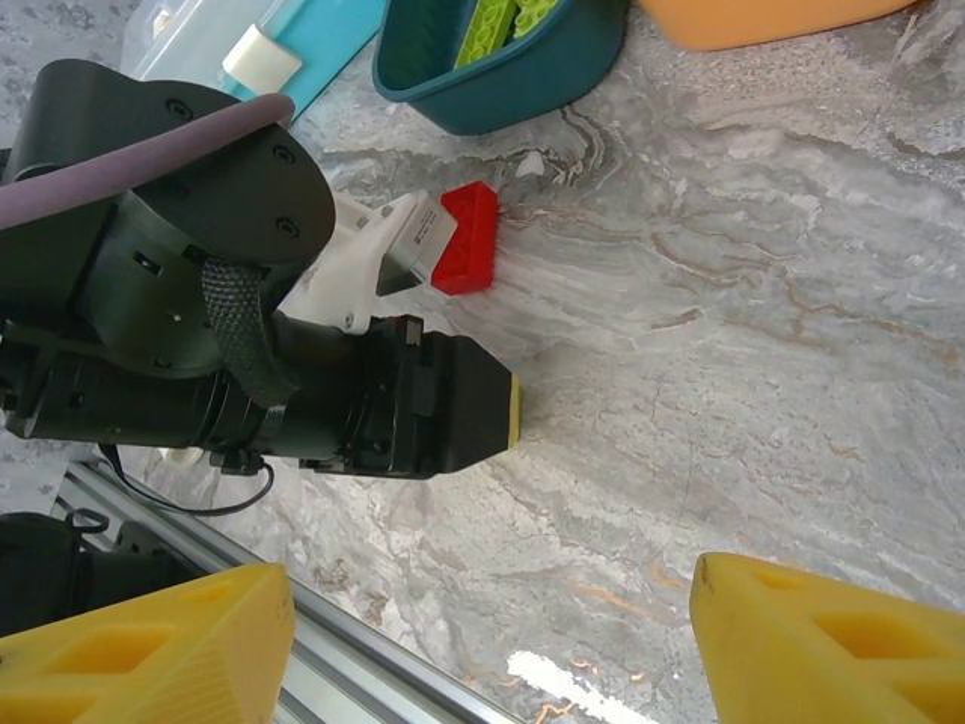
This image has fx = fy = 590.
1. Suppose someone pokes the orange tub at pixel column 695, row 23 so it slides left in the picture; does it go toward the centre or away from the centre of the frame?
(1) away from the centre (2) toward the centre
(2)
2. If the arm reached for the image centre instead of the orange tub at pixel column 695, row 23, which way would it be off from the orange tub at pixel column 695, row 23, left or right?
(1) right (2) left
(2)
